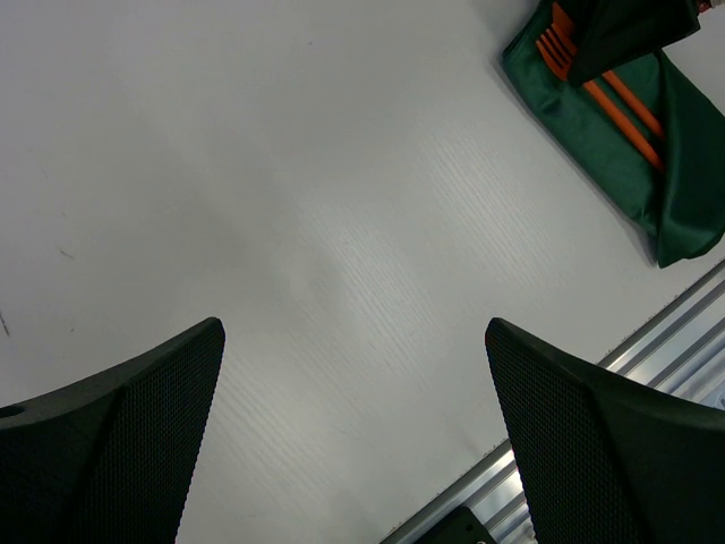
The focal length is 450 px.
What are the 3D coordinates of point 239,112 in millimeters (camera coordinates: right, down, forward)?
(-92, -120, 329)

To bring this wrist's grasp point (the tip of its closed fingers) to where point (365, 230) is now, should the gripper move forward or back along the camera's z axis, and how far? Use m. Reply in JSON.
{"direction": "forward", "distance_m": 0.202}

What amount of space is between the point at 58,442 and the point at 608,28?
0.37 m

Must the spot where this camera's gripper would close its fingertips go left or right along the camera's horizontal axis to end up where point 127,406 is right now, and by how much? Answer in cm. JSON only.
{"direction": "left", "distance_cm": 4.3}

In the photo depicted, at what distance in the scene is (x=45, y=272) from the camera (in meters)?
0.32

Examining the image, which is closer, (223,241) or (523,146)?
(223,241)

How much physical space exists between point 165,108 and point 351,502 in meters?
0.34

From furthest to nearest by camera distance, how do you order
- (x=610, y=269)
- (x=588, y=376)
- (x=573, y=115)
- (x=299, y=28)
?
1. (x=610, y=269)
2. (x=573, y=115)
3. (x=299, y=28)
4. (x=588, y=376)

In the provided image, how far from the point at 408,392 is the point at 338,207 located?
0.16m

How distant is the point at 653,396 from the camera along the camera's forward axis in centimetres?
8.5

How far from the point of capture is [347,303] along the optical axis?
1.160 ft

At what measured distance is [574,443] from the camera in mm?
90

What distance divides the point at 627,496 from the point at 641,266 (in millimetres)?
383

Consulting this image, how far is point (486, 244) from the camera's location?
0.37 meters

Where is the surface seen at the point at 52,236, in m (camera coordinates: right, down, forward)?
(-0.223, -0.027, 0.316)

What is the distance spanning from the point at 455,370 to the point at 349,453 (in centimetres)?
11.2

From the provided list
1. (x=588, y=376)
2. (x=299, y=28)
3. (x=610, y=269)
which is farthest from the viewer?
(x=610, y=269)

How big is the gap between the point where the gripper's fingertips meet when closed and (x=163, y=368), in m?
0.06

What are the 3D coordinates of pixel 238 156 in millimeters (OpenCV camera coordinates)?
(-94, -88, 331)

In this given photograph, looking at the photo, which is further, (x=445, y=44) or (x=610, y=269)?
(x=610, y=269)

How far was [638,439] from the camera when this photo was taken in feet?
0.23

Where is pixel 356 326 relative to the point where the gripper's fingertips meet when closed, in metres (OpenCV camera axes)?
(-0.003, 0.024, 0.207)

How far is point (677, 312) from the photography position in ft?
1.32

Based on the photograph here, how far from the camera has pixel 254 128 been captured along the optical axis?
13.05 inches

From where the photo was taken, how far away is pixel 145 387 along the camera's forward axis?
3.69 inches

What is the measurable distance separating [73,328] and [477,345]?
31.4cm

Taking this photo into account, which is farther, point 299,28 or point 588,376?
point 299,28
